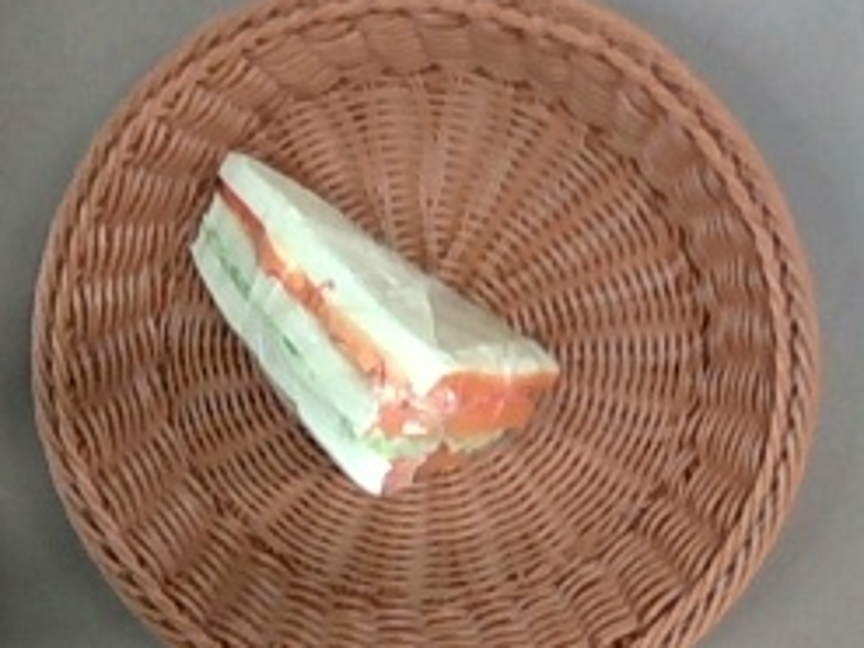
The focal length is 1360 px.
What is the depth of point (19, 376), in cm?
56.6
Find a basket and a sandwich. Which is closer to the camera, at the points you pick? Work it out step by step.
Basket: pixel (592, 586), depth ≈ 53.7 cm
Sandwich: pixel (358, 316), depth ≈ 44.9 cm
Depths: 44.9 < 53.7
Closer to the camera: sandwich
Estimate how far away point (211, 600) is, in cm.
52.8
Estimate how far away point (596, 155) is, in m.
0.533
